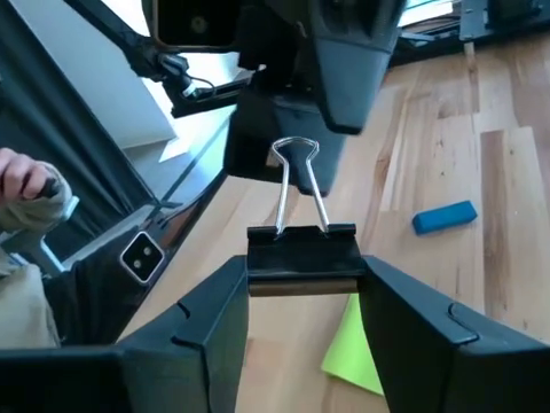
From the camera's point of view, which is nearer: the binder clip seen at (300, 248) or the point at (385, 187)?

the binder clip seen at (300, 248)

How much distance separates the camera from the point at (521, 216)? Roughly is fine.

286 mm

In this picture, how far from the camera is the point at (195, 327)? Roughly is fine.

64 mm

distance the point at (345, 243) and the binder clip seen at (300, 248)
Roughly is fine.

13 mm

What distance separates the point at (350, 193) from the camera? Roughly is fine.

387 mm

